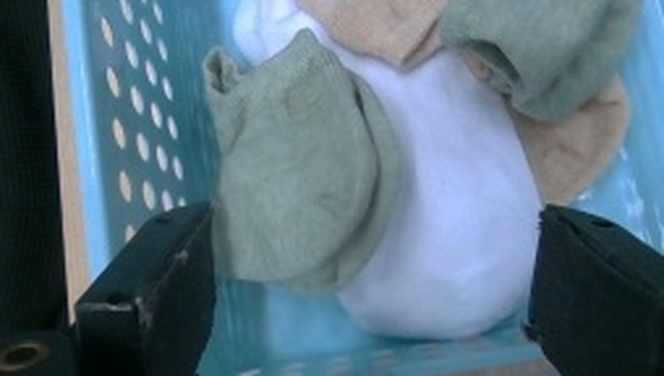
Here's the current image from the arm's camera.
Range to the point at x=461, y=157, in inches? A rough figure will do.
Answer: 8
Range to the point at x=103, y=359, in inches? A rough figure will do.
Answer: 3
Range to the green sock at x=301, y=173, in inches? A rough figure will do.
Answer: 7
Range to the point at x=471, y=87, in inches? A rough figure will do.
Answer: 8
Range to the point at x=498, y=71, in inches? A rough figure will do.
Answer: 7
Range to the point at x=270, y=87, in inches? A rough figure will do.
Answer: 7
